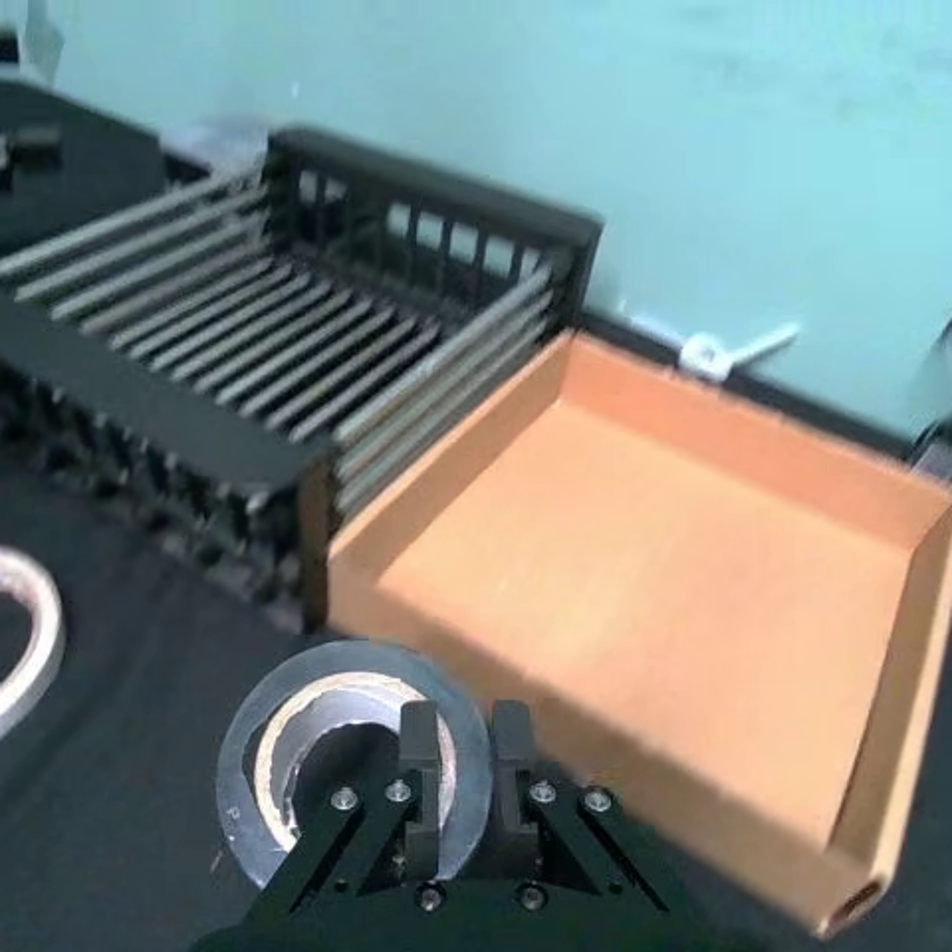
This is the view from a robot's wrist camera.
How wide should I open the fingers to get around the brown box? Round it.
8 inches

